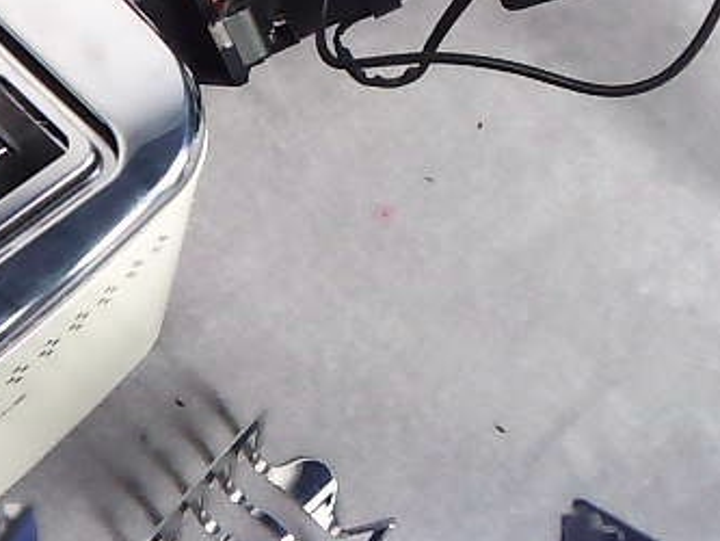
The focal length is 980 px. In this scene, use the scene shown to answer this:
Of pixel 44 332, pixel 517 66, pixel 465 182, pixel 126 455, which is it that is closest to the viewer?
pixel 44 332

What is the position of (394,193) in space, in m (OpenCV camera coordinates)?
(0.019, -0.043, 0.559)

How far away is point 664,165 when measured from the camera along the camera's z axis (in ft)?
2.025

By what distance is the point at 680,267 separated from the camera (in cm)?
58.6

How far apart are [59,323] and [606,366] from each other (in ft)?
1.091

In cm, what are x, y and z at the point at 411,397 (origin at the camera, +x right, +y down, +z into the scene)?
(2.7, 6.6, 50.6)

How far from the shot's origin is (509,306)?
1.790 feet

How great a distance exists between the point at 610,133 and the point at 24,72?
0.396 meters

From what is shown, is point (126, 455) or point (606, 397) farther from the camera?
point (606, 397)

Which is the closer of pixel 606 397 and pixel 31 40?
pixel 31 40

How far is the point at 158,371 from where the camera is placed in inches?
18.79

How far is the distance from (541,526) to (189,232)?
0.775 feet

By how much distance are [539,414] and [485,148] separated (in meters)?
0.164

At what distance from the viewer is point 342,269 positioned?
20.83 inches

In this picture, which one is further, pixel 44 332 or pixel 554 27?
pixel 554 27

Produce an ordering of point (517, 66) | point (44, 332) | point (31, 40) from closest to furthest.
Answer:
1. point (44, 332)
2. point (31, 40)
3. point (517, 66)

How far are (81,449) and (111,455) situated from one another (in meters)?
0.014

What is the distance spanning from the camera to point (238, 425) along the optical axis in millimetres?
475

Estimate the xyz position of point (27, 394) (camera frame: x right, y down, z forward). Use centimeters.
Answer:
(-11.6, 4.3, 33.5)

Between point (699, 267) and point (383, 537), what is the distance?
0.257 meters

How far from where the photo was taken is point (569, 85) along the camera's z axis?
2.054 ft

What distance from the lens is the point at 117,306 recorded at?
1.150 feet

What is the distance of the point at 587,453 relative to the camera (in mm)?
518
